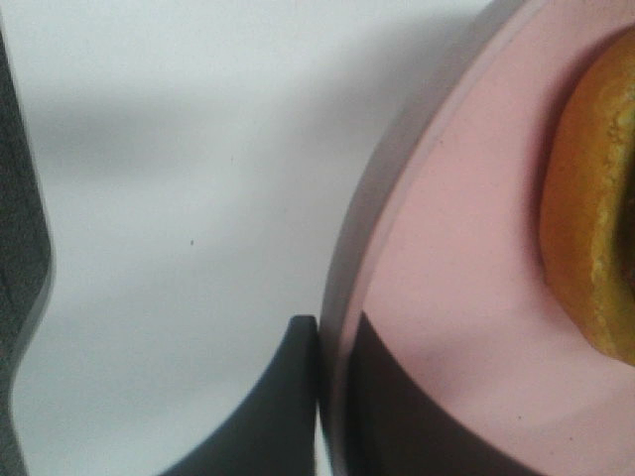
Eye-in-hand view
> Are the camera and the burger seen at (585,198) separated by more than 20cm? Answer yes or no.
no
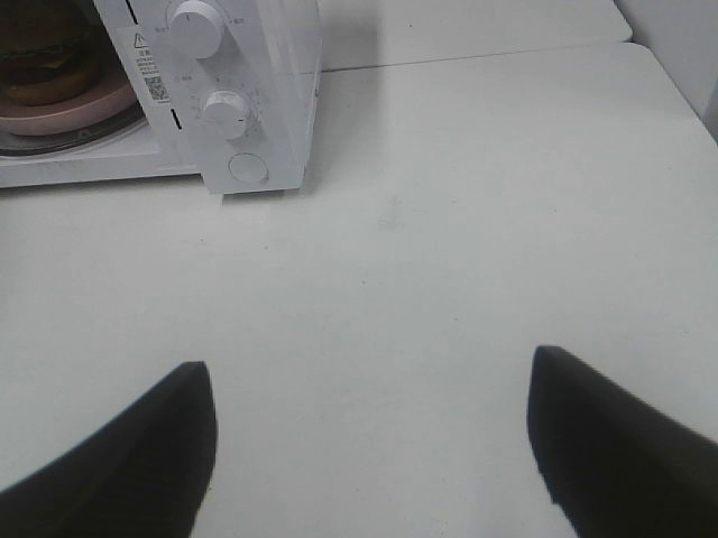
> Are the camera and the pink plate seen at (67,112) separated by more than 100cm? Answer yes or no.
no
